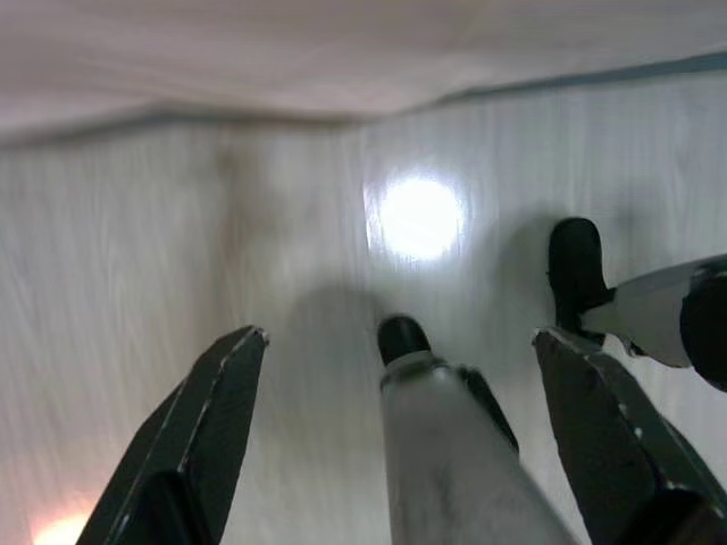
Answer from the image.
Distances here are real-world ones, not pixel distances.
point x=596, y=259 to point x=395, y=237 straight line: 26.6 cm
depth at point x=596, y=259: 60.4 cm
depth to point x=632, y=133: 61.9 cm
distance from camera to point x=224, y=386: 8.2 cm
